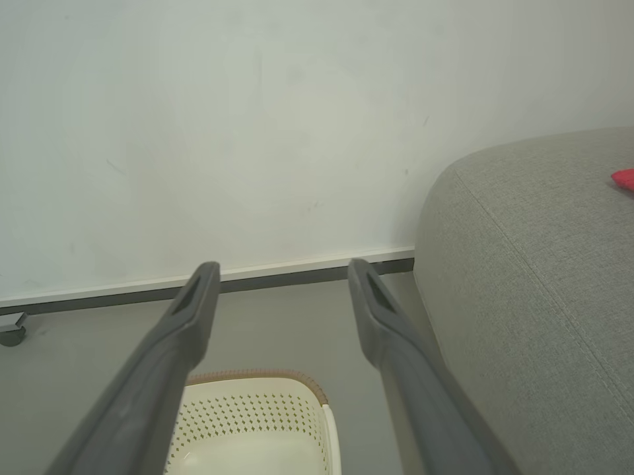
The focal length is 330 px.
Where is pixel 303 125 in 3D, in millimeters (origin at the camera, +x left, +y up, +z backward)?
(24, 193, -553)

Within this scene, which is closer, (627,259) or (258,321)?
(627,259)

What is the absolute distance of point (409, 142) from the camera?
57.8 centimetres

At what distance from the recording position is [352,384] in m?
0.55

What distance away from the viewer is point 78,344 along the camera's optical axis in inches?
27.59

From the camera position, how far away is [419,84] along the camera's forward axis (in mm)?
523

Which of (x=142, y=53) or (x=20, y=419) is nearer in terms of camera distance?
(x=142, y=53)

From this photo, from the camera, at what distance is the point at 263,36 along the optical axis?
473 millimetres

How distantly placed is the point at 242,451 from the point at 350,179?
0.49 meters

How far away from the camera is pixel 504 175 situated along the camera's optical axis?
39.9cm

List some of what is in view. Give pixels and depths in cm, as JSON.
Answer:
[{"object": "seat", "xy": [566, 278], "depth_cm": 27.6}]

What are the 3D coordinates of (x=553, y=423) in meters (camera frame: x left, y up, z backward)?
(-0.170, -0.134, -0.237)

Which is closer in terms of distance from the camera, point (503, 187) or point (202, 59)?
point (503, 187)

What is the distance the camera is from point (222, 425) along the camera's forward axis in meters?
0.48

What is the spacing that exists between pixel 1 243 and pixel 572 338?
1007 millimetres

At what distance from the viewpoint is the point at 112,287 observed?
750 mm

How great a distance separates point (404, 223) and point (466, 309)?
330 mm

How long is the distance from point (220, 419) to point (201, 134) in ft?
1.54
